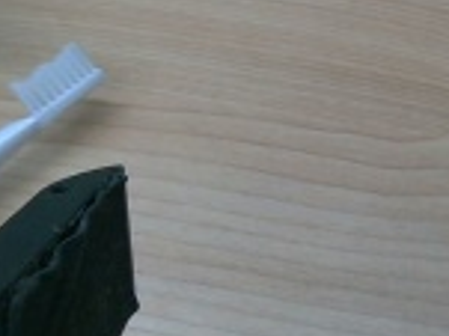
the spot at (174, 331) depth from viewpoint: 16.1 cm
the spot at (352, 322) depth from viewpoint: 15.4 cm
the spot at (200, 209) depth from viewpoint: 18.0 cm
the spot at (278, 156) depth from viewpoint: 18.6 cm
